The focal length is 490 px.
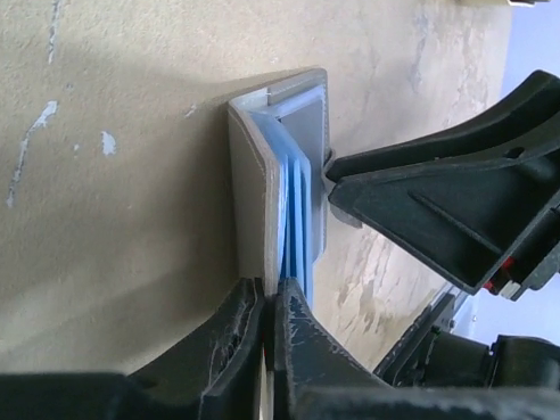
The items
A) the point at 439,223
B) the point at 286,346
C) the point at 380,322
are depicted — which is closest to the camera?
the point at 286,346

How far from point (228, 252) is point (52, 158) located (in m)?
0.092

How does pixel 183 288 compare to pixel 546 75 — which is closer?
pixel 183 288

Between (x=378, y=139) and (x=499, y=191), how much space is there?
12.7cm

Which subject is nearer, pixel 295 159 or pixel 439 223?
pixel 295 159

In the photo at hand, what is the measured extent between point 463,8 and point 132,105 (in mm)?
379

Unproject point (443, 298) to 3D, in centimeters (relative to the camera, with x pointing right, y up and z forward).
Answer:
(19.6, -10.6, 58.0)

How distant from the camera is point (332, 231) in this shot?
29.6cm

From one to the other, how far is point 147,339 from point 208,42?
11.1 cm

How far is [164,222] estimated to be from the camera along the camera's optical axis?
0.178m

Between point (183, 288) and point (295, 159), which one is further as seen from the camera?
point (183, 288)

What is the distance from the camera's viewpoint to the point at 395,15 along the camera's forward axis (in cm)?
31.1

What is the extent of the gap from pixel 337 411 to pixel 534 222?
20.1cm

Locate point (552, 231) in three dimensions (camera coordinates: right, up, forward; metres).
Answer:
(0.119, -0.009, 0.207)

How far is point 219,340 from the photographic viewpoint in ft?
0.303

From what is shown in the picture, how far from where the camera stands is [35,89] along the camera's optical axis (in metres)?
0.129

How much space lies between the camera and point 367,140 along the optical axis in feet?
1.020

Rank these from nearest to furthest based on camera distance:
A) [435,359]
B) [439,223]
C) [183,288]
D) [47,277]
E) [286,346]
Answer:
[286,346] → [47,277] → [183,288] → [439,223] → [435,359]

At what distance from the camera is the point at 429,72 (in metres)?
0.387

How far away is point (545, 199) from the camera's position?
20.2cm

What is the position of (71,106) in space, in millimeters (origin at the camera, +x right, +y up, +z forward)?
(-58, 29, 138)

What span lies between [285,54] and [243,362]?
0.166m

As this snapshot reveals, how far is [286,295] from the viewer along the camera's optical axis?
122 mm
